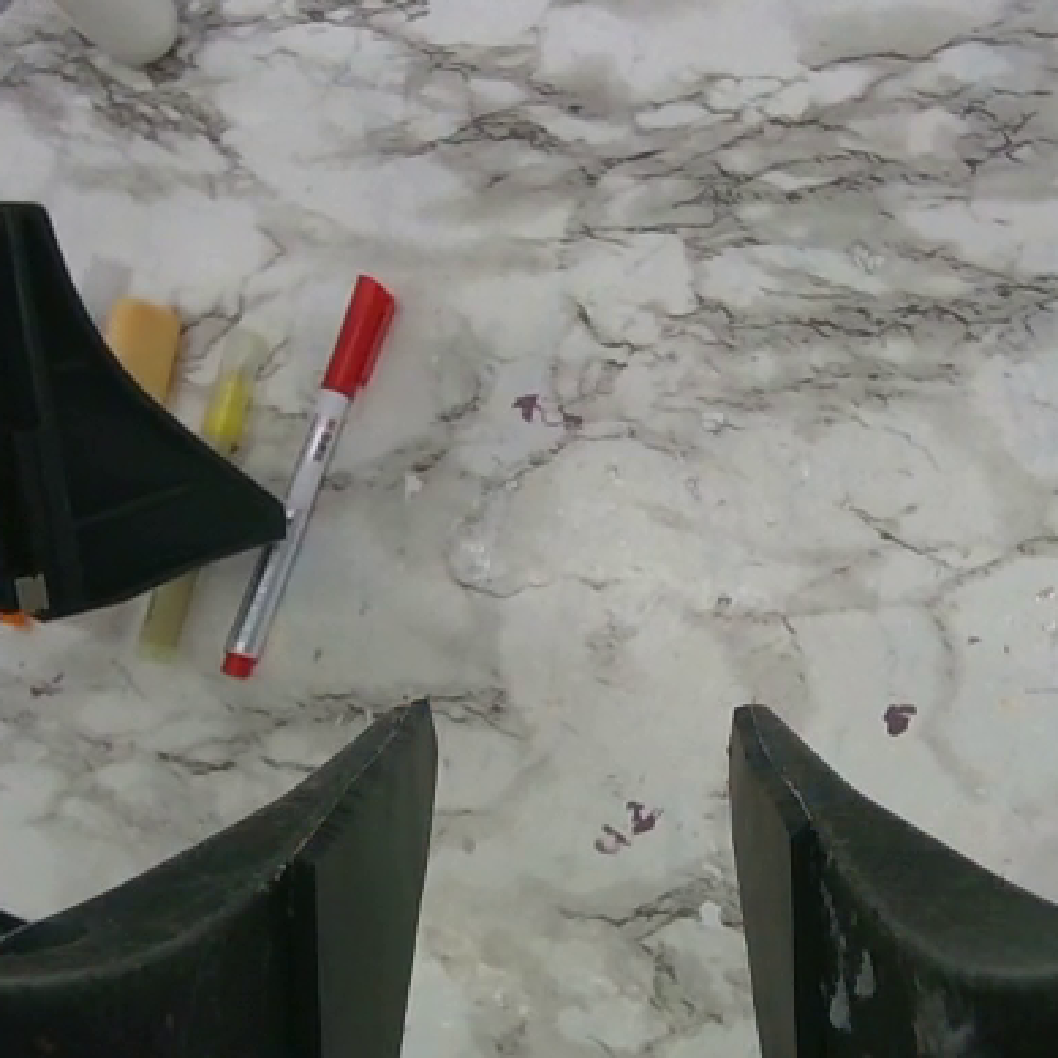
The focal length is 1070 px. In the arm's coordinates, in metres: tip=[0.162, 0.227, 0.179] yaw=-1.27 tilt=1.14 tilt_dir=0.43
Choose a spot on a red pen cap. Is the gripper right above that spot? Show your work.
Red pen cap: pixel (368, 322)
Where the gripper would land: (766, 800)
Error right in the image: about -0.123 m
Error up in the image: about 0.161 m
Image right, in the arm's axes = (cos(yaw), sin(yaw)) = (cos(-1.27), sin(-1.27)) = (0.296, -0.955)
Image up, in the arm's axes = (-sin(yaw), cos(yaw)) = (0.955, 0.296)
Move = error right * image right + error up * image up = -0.123 * (0.296, -0.955) + 0.161 * (0.955, 0.296) = (0.117, 0.165) m
New position = tip + move = (0.162, 0.227) + (0.117, 0.165) = (0.279, 0.392) m
Length of the move = sqrt(0.117^2 + 0.165^2) = 0.202 m
Lined up (within 0.02 m)? 0.202 >= 0.02, so no
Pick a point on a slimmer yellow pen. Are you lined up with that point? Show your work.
Slimmer yellow pen: pixel (246, 349)
Where the gripper would land: (766, 800)
Error right in the image: about -0.174 m
Error up in the image: about 0.161 m
Image right, in the arm's axes = (cos(yaw), sin(yaw)) = (cos(-1.27), sin(-1.27)) = (0.296, -0.955)
Image up, in the arm's axes = (-sin(yaw), cos(yaw)) = (0.955, 0.296)
Move = error right * image right + error up * image up = -0.174 * (0.296, -0.955) + 0.161 * (0.955, 0.296) = (0.102, 0.214) m
New position = tip + move = (0.162, 0.227) + (0.102, 0.214) = (0.264, 0.441) m
Length of the move = sqrt(0.102^2 + 0.214^2) = 0.237 m
Lined up (within 0.02 m)? 0.237 >= 0.02, so no
